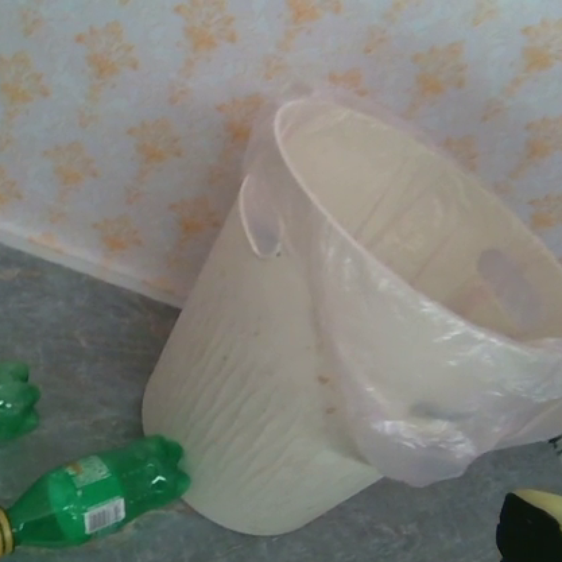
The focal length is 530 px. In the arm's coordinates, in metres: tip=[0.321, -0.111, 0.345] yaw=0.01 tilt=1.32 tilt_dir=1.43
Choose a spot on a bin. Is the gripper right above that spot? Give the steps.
Bin: pixel (250, 406)
Spot straight below the gripper: below the picture
Gap right in the picture: about 0.105 m
Gap up in the picture: about 0.188 m
Picture right, in the arm's axes = (cos(yaw), sin(yaw)) = (cos(0.01), sin(0.01)) = (1.000, 0.010)
Picture up, in the arm's axes = (-sin(yaw), cos(yaw)) = (-0.010, 1.000)
Move = gap right * picture right + gap up * picture up = 0.105 * (1.000, 0.010) + 0.188 * (-0.010, 1.000) = (0.103, 0.189) m
Target = tip + move = (0.321, -0.111) + (0.103, 0.189) = (0.424, 0.078) m
Length of the move = sqrt(0.103^2 + 0.189^2) = 0.215 m
Lined up (within 0.02 m)? 0.215 >= 0.02, so no
